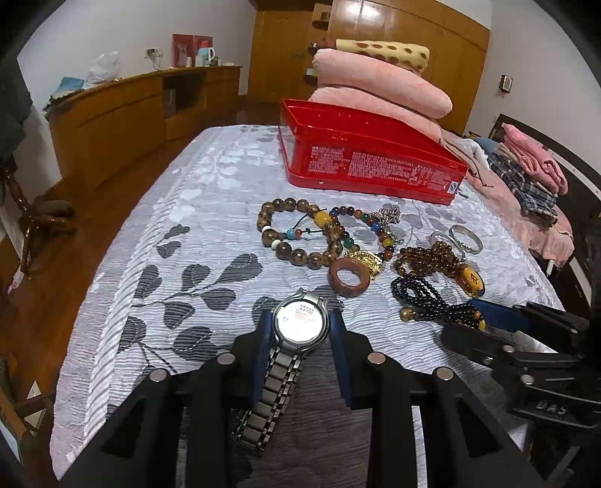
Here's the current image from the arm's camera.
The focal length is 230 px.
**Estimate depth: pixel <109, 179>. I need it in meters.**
1.050 meters from the camera.

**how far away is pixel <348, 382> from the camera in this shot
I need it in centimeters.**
Roughly 7.0 centimeters.

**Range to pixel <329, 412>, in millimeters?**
95 millimeters.

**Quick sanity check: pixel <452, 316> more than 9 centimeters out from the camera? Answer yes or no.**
yes

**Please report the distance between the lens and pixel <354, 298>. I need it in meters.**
Depth: 0.149 meters.

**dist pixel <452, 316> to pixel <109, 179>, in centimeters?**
Close to 171.1 centimeters.

